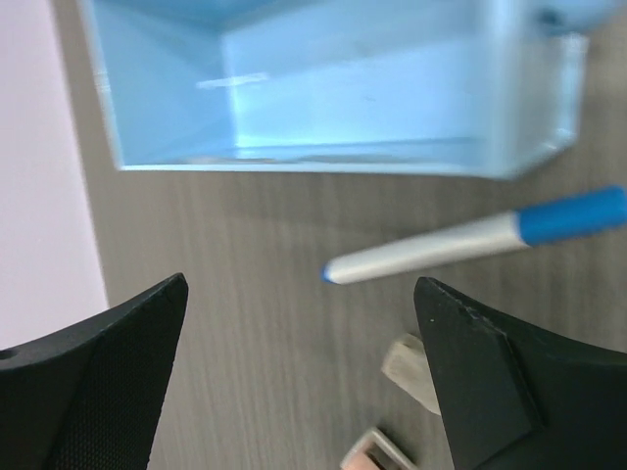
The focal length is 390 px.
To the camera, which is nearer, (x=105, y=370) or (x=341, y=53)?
(x=105, y=370)

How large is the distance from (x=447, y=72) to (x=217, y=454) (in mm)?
330

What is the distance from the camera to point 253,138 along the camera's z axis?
0.211 meters

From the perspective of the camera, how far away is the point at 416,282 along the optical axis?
155 mm

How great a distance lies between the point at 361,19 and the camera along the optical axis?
0.508 ft

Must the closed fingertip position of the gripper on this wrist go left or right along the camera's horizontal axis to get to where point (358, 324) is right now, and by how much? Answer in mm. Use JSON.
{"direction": "right", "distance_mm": 25}

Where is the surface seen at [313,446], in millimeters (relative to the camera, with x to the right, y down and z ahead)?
(0, 130, 236)

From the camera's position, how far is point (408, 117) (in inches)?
5.95

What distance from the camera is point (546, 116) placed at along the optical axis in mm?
99

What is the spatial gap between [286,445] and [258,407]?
1.23 inches

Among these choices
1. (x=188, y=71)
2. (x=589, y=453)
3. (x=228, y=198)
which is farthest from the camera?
(x=228, y=198)

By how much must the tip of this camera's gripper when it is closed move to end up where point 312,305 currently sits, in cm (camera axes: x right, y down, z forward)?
(0.2, 2.0, 6.3)

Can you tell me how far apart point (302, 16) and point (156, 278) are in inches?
9.66

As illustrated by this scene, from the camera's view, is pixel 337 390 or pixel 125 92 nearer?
pixel 125 92

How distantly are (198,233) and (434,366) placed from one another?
194 millimetres

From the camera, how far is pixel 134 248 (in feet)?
1.140

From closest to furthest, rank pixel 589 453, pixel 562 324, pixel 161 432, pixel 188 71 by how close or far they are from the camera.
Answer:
pixel 589 453
pixel 562 324
pixel 188 71
pixel 161 432

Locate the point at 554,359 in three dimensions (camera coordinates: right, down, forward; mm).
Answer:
(44, 22, 70)

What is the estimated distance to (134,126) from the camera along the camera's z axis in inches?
6.91

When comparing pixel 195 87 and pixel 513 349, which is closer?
pixel 513 349

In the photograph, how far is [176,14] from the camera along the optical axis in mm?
183

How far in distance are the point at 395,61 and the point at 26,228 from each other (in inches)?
15.04

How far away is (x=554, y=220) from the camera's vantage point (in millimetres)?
119

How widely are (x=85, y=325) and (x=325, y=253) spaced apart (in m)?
0.122

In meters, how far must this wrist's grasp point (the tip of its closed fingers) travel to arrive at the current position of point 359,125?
0.072

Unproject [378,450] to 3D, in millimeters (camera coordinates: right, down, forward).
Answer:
(30, 101, 181)

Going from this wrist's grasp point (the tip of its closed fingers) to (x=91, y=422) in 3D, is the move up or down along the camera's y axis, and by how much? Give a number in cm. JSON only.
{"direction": "down", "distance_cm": 2.2}
